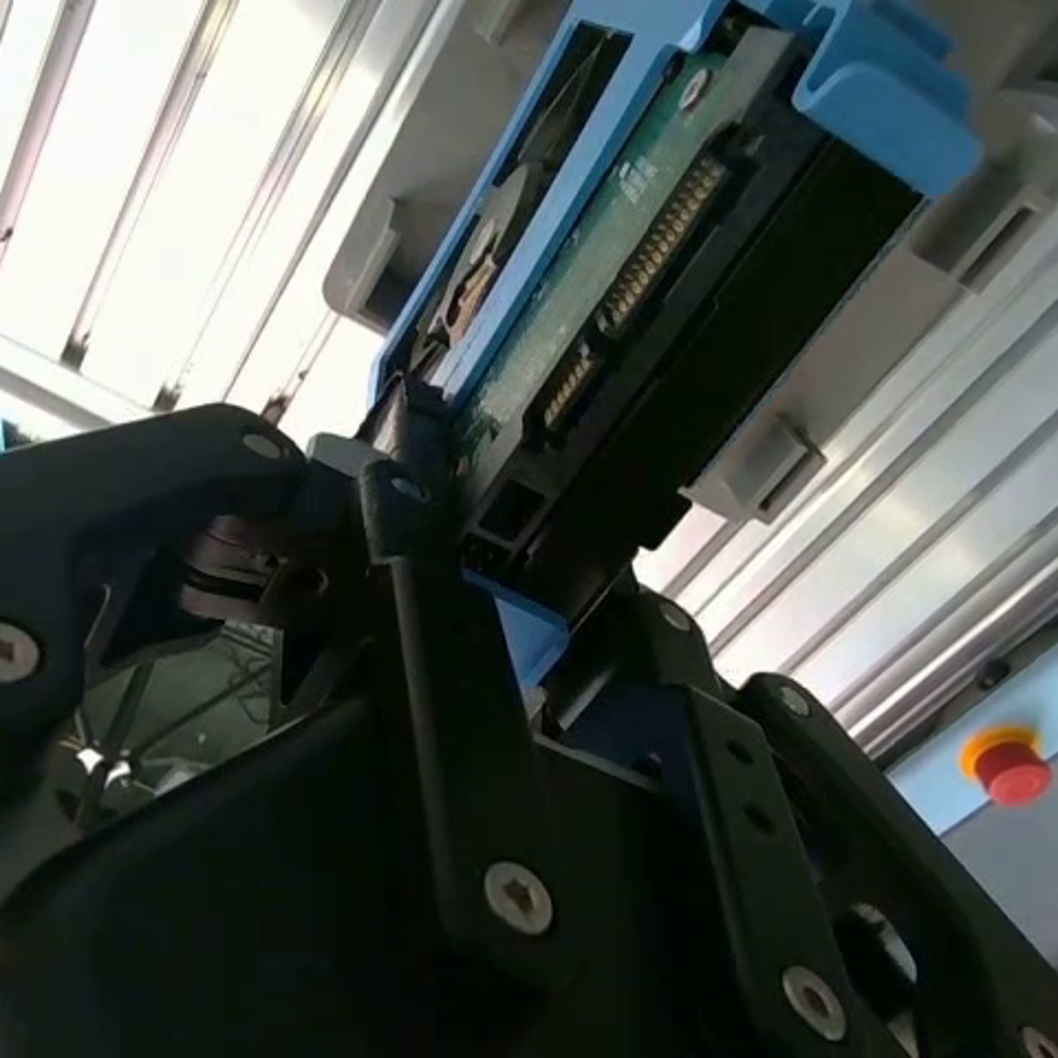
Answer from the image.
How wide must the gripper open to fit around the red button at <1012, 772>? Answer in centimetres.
Probably around 2.7 centimetres.
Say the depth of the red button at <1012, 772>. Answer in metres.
It's roughly 0.398 metres from the lens.
